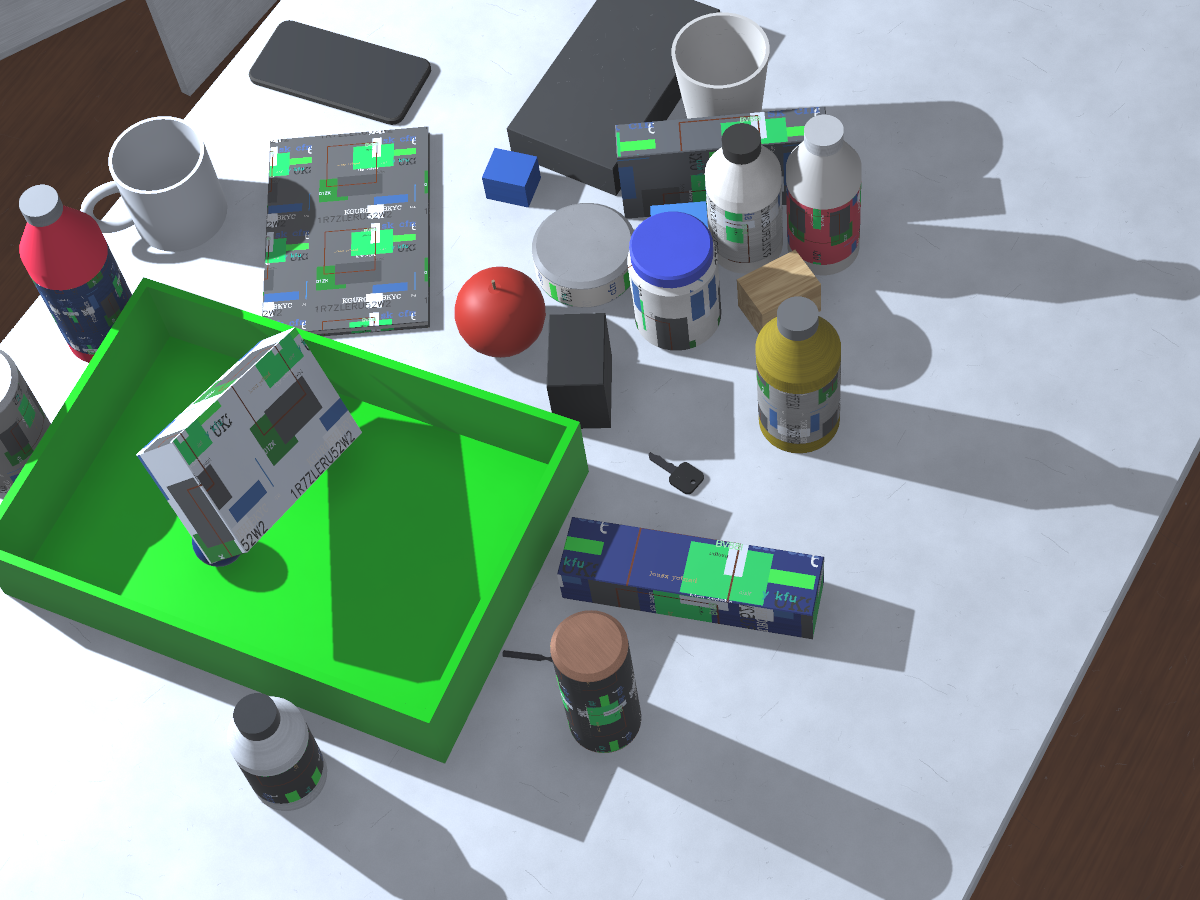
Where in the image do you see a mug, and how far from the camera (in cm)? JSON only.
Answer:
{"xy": [158, 167], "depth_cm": 184.4}

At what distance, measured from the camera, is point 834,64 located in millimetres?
1866

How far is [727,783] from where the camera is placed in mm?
1547

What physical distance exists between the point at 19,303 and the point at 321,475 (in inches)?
44.16

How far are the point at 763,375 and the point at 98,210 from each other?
1391mm

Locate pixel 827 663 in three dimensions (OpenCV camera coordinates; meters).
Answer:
(0.166, 0.156, 1.587)

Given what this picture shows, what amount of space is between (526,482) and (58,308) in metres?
0.394

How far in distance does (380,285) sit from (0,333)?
104.5cm

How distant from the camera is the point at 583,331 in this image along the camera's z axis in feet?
5.485

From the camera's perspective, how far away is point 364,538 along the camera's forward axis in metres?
1.669

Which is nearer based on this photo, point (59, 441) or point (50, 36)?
point (59, 441)

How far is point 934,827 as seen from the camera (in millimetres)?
1517

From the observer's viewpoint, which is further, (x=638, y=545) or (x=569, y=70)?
(x=569, y=70)

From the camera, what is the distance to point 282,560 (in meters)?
1.666

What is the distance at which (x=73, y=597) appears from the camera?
5.276 feet

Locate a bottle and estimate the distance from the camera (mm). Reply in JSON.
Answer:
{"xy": [276, 752], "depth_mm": 1493}

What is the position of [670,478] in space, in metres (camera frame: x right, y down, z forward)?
(0.054, 0.022, 1.672)

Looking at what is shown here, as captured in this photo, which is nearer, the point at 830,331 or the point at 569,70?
the point at 830,331

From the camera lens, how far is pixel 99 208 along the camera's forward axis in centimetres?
274.9
